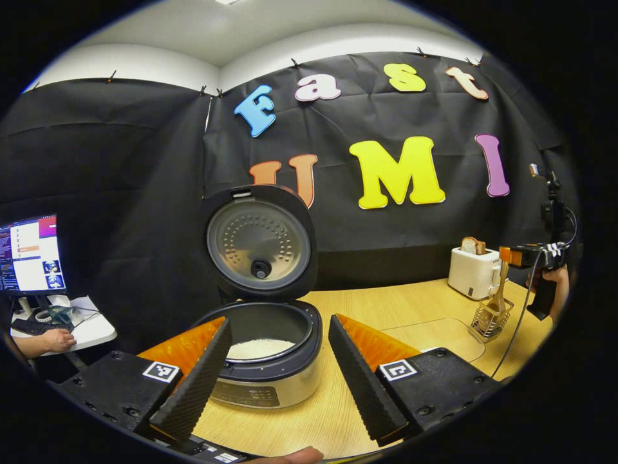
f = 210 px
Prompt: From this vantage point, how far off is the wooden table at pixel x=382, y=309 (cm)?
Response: About 55.5 centimetres.

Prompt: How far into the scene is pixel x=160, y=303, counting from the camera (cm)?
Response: About 72.5 centimetres.

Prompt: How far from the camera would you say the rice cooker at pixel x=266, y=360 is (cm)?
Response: About 19.4 centimetres.

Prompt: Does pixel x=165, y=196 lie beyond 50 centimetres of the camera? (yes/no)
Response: Yes.

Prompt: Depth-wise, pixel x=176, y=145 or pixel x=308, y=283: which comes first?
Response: Pixel x=308, y=283.

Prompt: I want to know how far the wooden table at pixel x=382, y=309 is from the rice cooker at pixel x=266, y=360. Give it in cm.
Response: About 46.4 centimetres.

